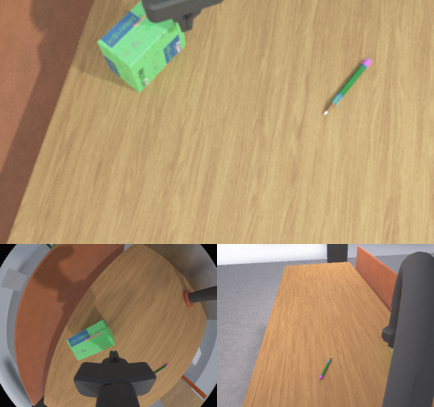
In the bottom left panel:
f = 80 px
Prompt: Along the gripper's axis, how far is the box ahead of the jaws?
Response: 12 millimetres.

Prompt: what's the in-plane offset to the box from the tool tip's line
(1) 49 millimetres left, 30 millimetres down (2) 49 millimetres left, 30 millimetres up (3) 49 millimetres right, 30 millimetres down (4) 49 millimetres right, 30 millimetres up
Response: 2

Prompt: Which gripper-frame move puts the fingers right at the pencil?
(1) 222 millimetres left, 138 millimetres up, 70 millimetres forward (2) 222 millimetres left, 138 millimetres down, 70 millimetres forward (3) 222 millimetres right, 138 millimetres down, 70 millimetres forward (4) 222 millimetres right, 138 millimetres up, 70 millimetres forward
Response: 3

